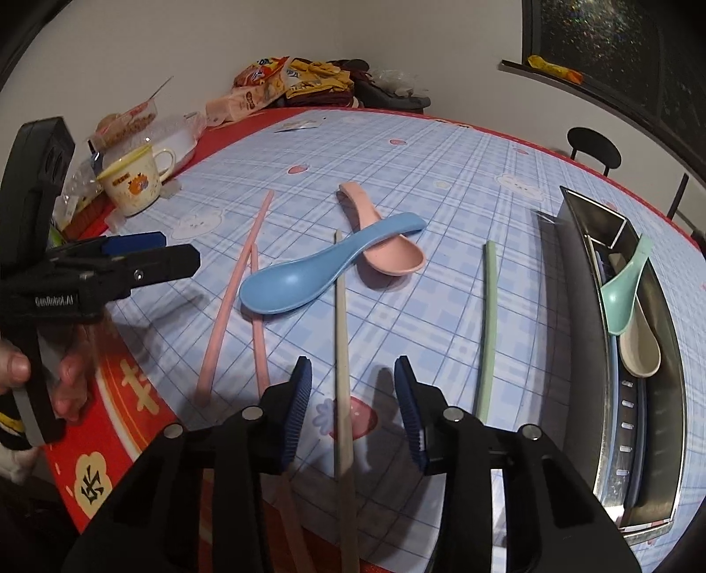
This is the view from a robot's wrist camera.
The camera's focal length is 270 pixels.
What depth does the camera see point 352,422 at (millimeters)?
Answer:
122 mm
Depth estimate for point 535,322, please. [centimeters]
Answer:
14.8 cm
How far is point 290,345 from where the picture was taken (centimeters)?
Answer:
15.2 cm
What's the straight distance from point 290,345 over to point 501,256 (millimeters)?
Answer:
169 mm
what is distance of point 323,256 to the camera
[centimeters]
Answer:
17.7 cm
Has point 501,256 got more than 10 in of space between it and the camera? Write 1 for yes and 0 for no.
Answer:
0
